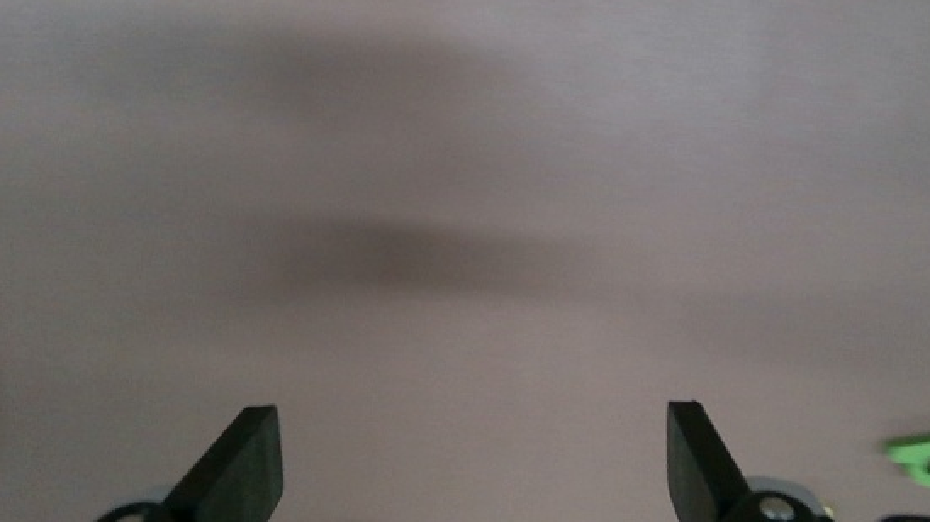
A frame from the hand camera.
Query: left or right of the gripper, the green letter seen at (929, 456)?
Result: From the hand's current position, the green letter seen at (929, 456) is to the right.
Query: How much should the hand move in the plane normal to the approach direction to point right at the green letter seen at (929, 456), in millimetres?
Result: The alignment correction needed for the green letter seen at (929, 456) in the tool frame is 210 millimetres to the right and 94 millimetres down.
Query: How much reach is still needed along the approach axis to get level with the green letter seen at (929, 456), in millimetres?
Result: Ignoring sideways offset, the green letter seen at (929, 456) is ahead of the fingertips along the approach axis by 138 millimetres.
